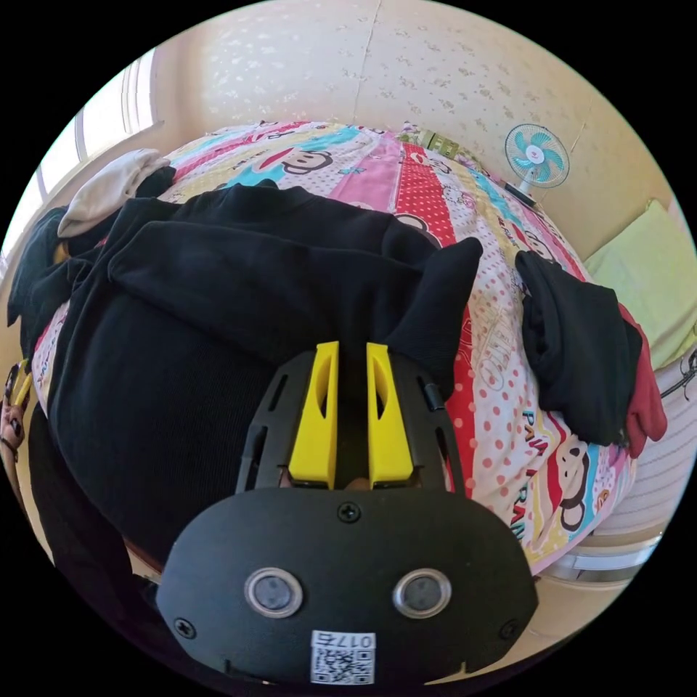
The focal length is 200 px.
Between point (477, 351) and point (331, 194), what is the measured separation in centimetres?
35.2

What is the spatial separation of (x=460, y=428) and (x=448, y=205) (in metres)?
0.469

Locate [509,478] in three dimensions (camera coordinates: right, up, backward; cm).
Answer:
(15.1, -11.5, -13.3)

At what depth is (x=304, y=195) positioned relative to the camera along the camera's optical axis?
0.246 m

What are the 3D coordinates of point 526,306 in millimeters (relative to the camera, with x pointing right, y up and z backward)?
(278, 77, -239)

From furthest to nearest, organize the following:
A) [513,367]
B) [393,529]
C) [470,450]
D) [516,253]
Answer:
[516,253] → [513,367] → [470,450] → [393,529]

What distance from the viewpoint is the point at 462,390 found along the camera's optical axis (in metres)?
0.164

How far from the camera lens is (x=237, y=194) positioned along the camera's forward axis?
21.1 centimetres

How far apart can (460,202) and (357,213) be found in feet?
1.136

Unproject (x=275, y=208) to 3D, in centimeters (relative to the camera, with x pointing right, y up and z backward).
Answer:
(-10.1, 20.5, -22.8)

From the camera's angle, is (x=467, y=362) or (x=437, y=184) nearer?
(x=467, y=362)

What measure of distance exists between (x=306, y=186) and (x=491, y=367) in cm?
42.9

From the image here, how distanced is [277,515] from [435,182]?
684 millimetres

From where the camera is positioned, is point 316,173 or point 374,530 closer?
point 374,530

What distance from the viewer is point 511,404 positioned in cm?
16.8

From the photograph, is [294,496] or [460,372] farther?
[460,372]

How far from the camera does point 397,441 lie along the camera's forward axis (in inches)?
2.70

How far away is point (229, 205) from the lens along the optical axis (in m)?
0.212

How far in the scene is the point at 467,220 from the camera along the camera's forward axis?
1.098 ft

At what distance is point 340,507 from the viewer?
0.046 metres

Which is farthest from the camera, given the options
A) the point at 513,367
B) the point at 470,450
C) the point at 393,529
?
the point at 513,367

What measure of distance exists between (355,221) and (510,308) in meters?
0.252

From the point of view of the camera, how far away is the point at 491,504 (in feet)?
0.400
